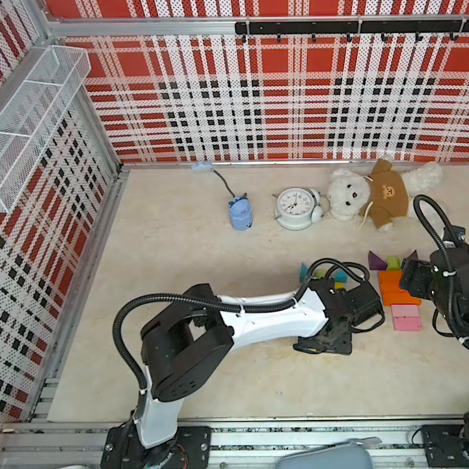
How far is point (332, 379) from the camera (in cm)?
84.0
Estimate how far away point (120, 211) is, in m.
1.14
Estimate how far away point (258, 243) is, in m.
1.06
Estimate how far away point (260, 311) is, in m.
0.53
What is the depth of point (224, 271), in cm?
100.3
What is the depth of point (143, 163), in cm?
128.0
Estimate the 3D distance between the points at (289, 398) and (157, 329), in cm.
42.0
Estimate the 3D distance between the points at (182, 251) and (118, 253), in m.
0.18
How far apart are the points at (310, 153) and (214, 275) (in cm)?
50.7
